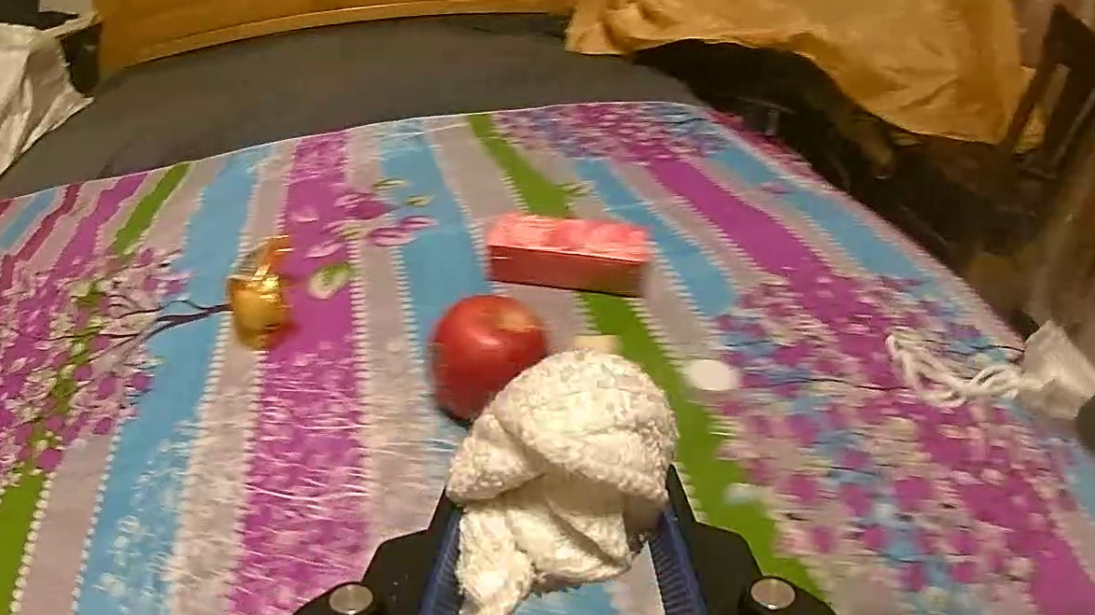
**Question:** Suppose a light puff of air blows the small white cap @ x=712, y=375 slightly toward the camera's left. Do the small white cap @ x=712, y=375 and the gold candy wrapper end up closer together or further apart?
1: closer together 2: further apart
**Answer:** 1: closer together

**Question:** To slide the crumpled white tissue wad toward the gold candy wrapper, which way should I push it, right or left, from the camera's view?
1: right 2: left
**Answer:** 2: left

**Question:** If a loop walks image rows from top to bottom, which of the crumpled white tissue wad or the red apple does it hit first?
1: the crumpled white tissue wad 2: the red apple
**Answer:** 2: the red apple

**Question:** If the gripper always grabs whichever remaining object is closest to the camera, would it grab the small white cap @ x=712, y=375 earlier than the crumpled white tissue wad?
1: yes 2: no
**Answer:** 2: no

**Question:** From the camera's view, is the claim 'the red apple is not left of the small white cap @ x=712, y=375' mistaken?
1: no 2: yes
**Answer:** 2: yes

